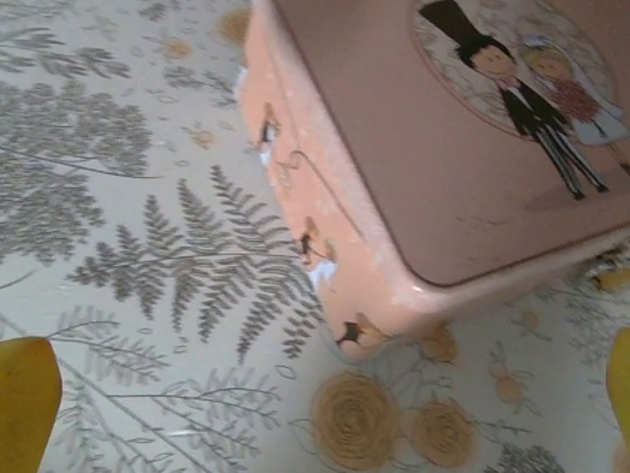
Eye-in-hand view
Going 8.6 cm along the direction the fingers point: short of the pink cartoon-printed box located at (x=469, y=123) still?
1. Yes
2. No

1. Yes

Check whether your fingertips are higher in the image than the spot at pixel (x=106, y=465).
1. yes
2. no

1. yes

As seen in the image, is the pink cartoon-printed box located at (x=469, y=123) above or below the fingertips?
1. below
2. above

2. above

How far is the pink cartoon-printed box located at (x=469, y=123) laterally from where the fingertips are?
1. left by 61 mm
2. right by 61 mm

2. right by 61 mm

